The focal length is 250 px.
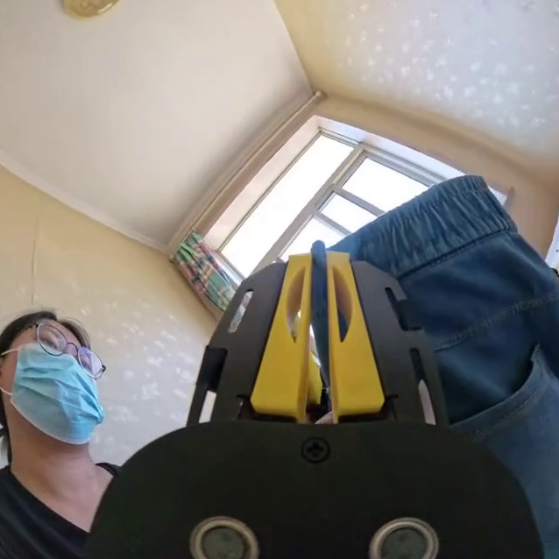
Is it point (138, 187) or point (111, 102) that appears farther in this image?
point (138, 187)

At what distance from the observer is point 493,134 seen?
0.929 m

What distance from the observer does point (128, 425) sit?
0.566 m

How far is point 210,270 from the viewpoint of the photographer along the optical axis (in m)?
1.621

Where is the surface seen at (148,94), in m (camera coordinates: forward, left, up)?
(1.186, 0.880, 1.147)

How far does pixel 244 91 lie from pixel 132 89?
85.5 cm

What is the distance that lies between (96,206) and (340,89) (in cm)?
206.4

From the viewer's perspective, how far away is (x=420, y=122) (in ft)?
4.357

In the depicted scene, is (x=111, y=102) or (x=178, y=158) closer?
(x=111, y=102)

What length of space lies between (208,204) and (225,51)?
1.194m

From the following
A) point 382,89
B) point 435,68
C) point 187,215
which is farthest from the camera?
point 187,215

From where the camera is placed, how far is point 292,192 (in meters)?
1.931

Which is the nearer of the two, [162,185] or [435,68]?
[435,68]

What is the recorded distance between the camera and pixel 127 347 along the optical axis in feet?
2.722

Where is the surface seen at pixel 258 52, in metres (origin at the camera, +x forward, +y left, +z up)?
(1.376, 0.214, 1.698)

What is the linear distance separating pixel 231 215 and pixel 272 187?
0.431 meters

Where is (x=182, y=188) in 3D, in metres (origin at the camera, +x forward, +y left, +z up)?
(1.808, 0.784, 0.702)

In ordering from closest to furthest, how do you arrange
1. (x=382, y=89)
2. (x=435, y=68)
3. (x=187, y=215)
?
(x=435, y=68)
(x=382, y=89)
(x=187, y=215)

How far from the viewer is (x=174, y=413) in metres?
0.732

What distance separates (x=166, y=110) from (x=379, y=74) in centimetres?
147.0

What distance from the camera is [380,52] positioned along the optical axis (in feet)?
3.368

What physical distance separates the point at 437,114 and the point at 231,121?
152.0 centimetres

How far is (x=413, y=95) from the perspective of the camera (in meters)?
1.167
